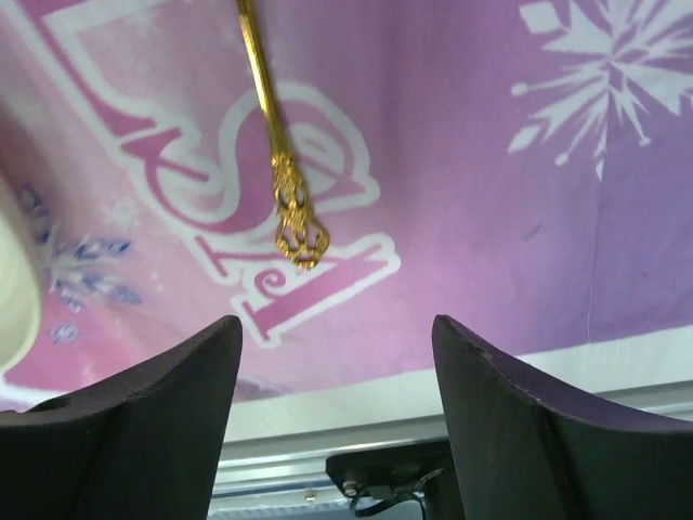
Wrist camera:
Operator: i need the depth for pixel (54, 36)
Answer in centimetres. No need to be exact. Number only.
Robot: 11
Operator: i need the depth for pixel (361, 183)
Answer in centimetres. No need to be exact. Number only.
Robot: 15
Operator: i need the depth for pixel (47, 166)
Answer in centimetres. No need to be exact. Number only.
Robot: 14
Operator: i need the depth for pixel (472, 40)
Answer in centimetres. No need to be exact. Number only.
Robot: 11
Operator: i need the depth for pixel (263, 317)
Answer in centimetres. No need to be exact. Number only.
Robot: 20
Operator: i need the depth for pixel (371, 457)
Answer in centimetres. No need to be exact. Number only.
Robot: 31
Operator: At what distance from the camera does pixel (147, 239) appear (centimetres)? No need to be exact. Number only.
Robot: 16
